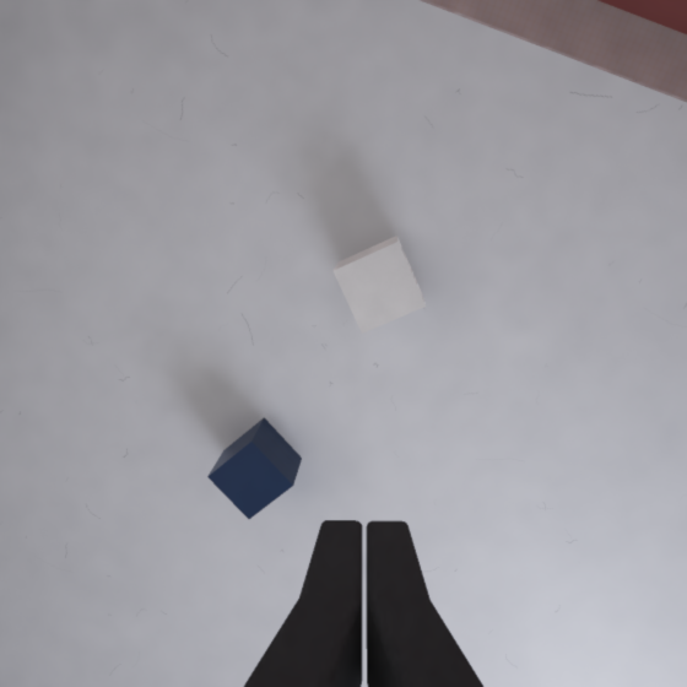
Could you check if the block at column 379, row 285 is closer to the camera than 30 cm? nope
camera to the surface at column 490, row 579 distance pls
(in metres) ~0.495 m
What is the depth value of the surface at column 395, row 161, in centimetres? ~41.4 cm
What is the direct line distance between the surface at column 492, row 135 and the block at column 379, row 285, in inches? ~5.1 in
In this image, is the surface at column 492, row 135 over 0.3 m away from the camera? yep
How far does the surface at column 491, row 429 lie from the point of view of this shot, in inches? ~18.1 in
